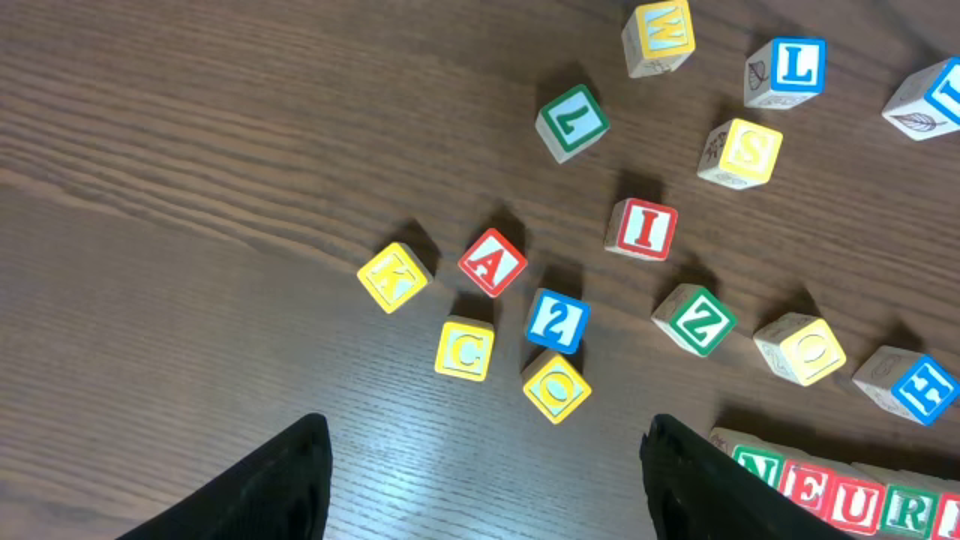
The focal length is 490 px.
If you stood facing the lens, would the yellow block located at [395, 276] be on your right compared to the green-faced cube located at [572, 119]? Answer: yes
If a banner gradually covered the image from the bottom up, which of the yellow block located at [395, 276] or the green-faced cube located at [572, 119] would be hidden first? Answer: the yellow block
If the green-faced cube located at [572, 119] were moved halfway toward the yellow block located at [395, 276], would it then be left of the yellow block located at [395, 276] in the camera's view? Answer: no
